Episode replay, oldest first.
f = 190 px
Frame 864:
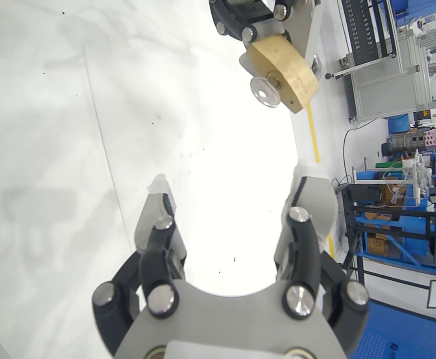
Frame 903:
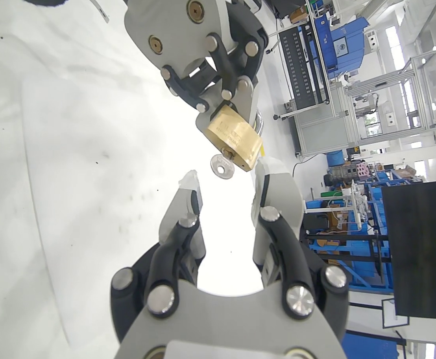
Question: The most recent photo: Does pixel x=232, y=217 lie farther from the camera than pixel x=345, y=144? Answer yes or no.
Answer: no

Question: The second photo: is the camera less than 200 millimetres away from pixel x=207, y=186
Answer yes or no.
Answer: no

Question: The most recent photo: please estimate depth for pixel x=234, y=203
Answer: From where the picture was taken, pixel x=234, y=203 is about 417 millimetres away.

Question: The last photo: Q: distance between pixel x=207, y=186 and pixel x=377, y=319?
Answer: Measured point to point, pixel x=207, y=186 and pixel x=377, y=319 are 3606 millimetres apart.

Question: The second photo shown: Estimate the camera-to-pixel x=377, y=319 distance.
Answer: From the lens, pixel x=377, y=319 is about 2375 millimetres away.

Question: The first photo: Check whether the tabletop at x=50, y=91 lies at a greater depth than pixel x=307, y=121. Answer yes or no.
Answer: no

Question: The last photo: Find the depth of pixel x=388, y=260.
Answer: The estimated depth of pixel x=388, y=260 from the camera is 1792 millimetres.

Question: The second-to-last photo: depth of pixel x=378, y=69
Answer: The distance from the camera to pixel x=378, y=69 is 2234 millimetres.

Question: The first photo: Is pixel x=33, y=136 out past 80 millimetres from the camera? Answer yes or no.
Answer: yes

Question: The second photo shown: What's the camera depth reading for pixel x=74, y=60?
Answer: Pixel x=74, y=60 has a depth from the camera of 212 millimetres.

